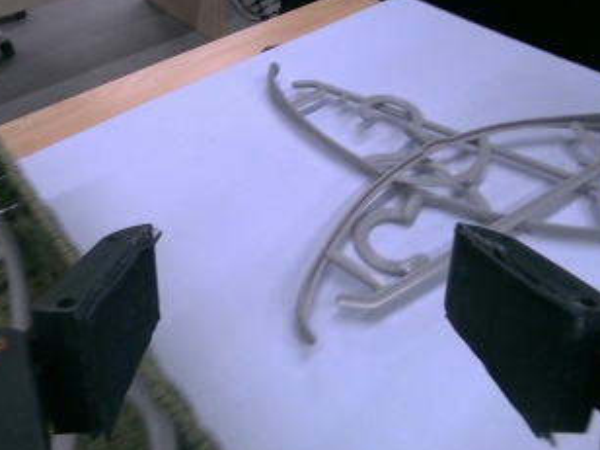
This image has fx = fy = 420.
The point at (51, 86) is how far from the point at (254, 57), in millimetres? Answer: 1220 millimetres
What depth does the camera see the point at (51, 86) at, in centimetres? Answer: 138.6 centimetres
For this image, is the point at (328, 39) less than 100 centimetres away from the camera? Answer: yes
